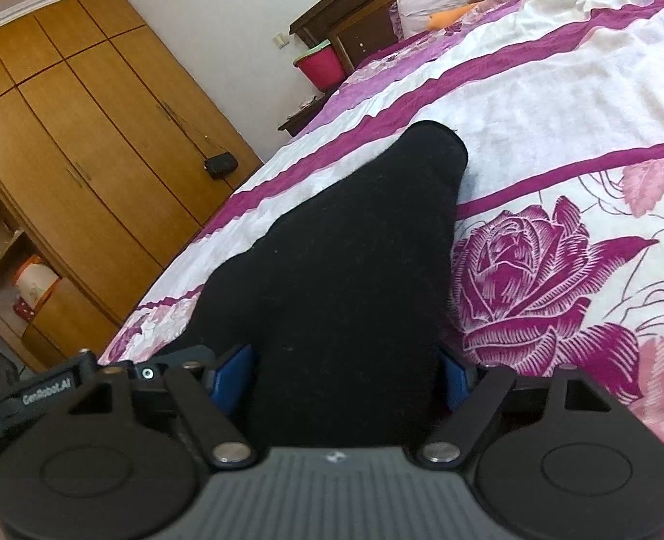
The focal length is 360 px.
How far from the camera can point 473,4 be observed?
0.991 meters

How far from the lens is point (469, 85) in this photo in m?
0.309

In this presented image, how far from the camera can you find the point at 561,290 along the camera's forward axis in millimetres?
115

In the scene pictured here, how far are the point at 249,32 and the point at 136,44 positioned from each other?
0.898m

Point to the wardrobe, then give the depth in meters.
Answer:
(67, 125), 1.530 meters

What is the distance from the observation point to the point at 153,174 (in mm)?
1944

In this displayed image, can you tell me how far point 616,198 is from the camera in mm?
119

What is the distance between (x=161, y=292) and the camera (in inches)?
23.46

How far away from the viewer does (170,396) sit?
0.077 meters

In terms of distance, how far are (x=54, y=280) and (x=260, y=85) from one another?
5.916ft

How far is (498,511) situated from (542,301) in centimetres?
9.8

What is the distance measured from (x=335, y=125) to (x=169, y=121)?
6.026 feet

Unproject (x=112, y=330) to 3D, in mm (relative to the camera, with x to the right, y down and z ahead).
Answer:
(-1183, 329, 1645)

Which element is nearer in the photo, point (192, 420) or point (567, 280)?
point (192, 420)

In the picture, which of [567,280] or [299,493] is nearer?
[299,493]

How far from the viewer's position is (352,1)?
154.8cm

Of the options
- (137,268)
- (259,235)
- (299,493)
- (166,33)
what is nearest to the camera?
(299,493)

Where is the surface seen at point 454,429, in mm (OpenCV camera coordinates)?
(24, 32, 63)
